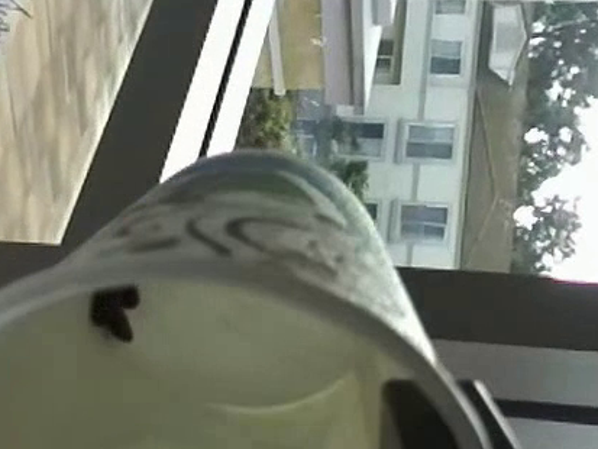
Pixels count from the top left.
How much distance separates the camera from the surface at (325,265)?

5.9 in

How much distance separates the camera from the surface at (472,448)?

5.4 in

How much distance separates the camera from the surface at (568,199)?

183.9 in

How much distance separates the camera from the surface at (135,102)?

26.6 in

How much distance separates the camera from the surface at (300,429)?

8.5 in

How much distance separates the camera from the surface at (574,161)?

183.9 in

